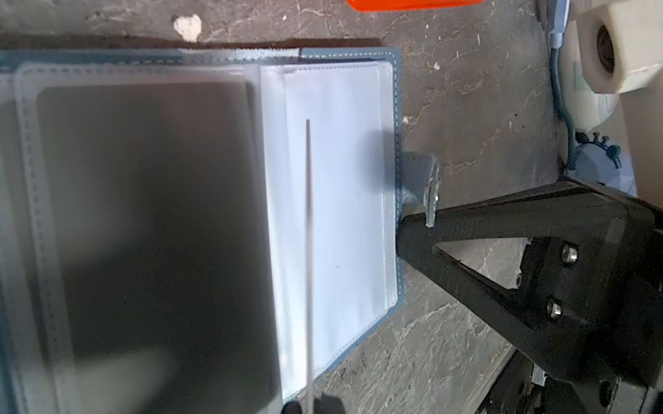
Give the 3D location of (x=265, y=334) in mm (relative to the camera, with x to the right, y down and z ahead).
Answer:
(-19, 34, 132)

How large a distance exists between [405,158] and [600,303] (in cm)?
8.8

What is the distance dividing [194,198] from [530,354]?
145 mm

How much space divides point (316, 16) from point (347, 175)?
0.171 ft

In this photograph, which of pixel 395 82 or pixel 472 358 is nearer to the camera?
pixel 395 82

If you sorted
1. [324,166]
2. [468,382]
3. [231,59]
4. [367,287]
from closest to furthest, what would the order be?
[231,59], [324,166], [367,287], [468,382]

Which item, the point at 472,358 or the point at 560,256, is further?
the point at 472,358

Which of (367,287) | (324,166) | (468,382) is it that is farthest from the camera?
(468,382)

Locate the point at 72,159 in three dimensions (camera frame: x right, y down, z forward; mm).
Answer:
(-51, -9, 87)

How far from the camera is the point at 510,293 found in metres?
0.20

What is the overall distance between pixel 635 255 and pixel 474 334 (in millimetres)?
137

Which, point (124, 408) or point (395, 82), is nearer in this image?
point (124, 408)

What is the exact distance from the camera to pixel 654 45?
154 mm

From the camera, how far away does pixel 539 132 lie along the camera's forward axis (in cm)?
38.3

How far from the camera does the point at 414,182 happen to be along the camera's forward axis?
7.23 inches

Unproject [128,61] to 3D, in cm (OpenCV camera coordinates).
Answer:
(-4.5, -3.1, 9.7)

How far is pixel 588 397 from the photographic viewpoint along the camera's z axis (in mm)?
169

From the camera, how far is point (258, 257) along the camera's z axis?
0.13 metres

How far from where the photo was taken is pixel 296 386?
14.6 centimetres

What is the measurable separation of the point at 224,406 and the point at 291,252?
4.3cm

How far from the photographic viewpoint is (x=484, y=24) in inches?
10.60

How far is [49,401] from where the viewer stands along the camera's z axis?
86mm
